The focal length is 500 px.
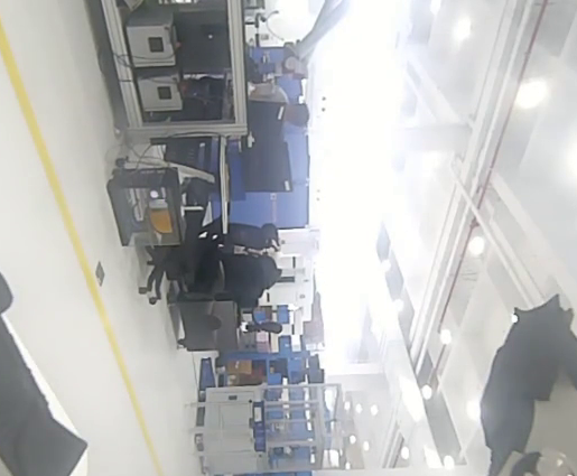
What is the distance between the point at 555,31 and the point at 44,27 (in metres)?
4.869

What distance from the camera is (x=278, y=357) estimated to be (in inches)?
253.68

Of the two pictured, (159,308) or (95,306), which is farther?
(159,308)

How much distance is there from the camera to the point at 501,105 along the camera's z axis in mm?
5858

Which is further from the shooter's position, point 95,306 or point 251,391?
point 251,391

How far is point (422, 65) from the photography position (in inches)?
259.49

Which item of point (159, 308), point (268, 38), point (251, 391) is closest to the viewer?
point (268, 38)

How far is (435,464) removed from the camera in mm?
6942

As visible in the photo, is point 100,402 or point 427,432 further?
point 427,432

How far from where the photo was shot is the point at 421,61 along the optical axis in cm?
658.3

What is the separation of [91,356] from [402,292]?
17.310 ft

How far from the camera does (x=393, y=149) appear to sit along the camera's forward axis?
6.340m

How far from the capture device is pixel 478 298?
21.415ft

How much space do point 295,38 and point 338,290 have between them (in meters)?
3.485

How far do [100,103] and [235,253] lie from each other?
1.690 meters

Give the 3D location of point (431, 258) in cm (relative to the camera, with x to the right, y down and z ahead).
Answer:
(196.1, 35.2, 698.4)

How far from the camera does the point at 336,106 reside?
6106 millimetres

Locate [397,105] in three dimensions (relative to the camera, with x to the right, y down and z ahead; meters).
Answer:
(1.309, -1.540, 6.429)

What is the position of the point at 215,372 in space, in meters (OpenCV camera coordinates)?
(-0.967, 1.807, 6.293)

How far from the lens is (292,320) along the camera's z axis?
6.037 meters

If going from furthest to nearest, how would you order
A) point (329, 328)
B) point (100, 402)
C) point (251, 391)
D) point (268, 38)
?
point (329, 328) > point (251, 391) > point (268, 38) > point (100, 402)

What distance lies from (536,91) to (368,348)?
12.063 ft

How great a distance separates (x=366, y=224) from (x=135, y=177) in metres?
3.815
